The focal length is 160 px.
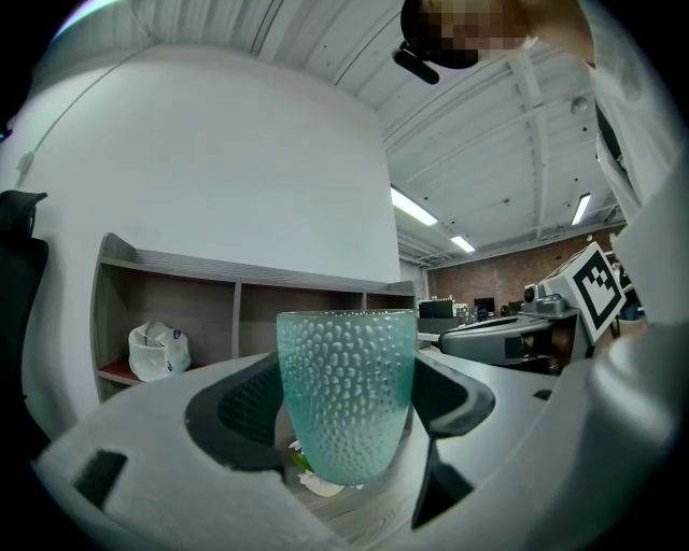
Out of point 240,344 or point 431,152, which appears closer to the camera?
point 240,344

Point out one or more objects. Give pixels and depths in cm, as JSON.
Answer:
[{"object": "cup", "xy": [347, 393], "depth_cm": 8.6}]

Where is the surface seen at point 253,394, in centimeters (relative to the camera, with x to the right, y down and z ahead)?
(-5.4, 7.1, 7.6)

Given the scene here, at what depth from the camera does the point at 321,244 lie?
1.777 feet

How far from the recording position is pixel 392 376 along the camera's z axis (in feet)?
0.298

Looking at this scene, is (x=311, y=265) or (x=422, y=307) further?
(x=422, y=307)

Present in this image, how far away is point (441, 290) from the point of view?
4767 millimetres

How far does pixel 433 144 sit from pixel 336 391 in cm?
221.0

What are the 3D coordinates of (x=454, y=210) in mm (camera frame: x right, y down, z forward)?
(1976, -1165, 2505)

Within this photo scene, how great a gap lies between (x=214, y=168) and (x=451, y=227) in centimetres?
393.3

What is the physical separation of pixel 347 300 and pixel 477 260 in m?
5.271

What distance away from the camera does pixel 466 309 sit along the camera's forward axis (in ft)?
6.964

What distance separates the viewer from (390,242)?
0.761 m

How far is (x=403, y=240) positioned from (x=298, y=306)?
11.431 ft

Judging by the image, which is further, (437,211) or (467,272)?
(467,272)

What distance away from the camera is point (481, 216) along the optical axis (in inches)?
100.34

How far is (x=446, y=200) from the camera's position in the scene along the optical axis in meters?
2.285

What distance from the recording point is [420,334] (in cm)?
241.0
